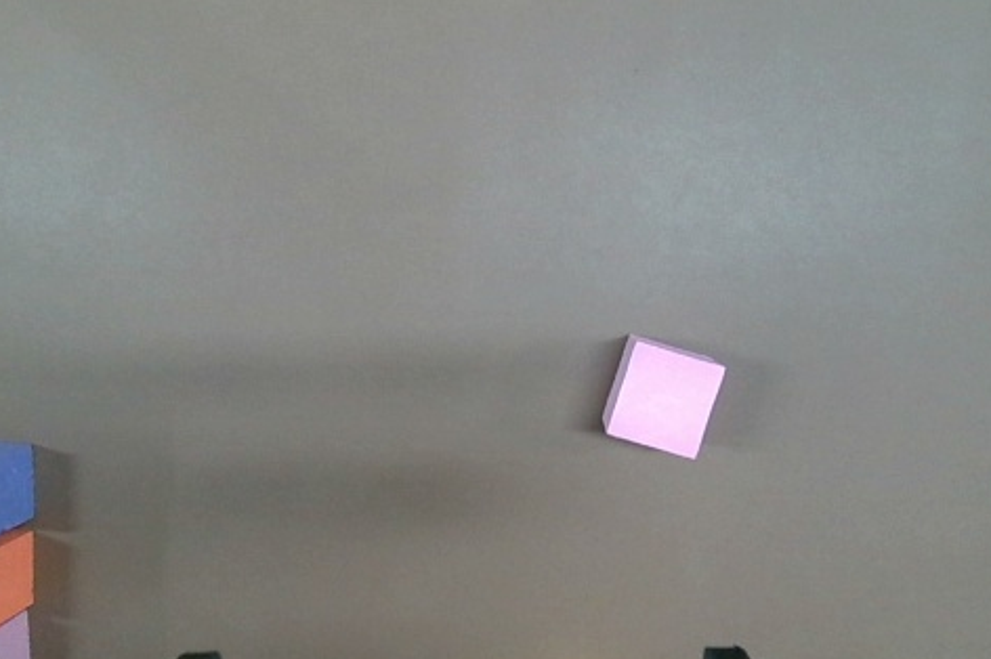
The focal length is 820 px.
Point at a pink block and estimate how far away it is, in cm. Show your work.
Pixel: (666, 385)
Endpoints: (646, 446), (678, 349)
Size in the image = sqrt((678 - 646)^2 + (446 - 349)^2) = 102 px
Physical size ≈ 6.5 cm
Distance from the camera = focal length * physical size / size in the image = 820 * 6.5 / 102 = 52.3 cm
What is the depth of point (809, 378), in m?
0.561
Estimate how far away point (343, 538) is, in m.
0.598
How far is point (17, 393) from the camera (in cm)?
60.1
